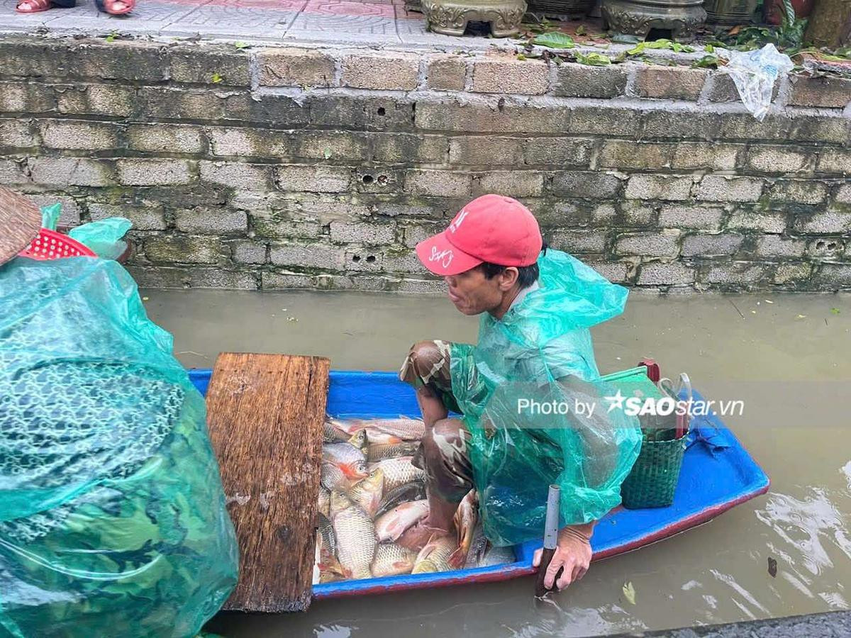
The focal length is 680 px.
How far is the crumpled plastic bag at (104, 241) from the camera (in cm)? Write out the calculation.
Edge pixels: (68, 231), (129, 231)
Real size ≈ 24.7 cm
Apparent size = 129 - 68 = 61 px
Depth = focal length * real size / apparent size = 680 * 24.7 / 61 = 275.3 cm
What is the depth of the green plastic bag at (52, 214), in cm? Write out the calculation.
Edge pixels: (54, 203), (54, 230)
Real size ≈ 10.1 cm
Apparent size = 230 - 203 = 27 px
Depth = focal length * real size / apparent size = 680 * 10.1 / 27 = 254.4 cm
